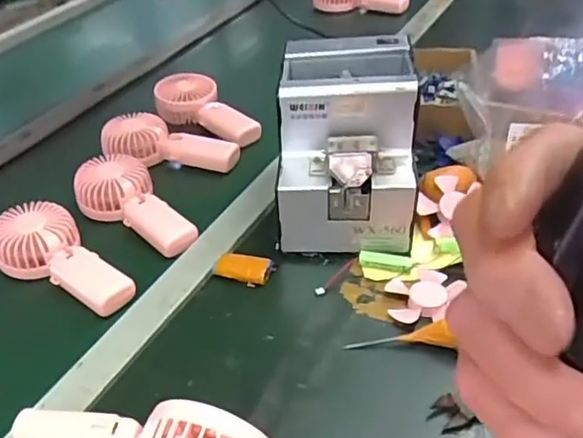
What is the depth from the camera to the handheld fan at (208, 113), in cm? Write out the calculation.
Edges: (153, 90), (261, 126)
Physical span parallel to the image plane ≈ 15.7 cm
Apparent span = √((261 − 153)² + (126 − 90)²) = 114 px
Focal length ≈ 590 px
Distance = focal length × physical span / apparent span = 590 × 15.7 / 114 = 81.3 cm
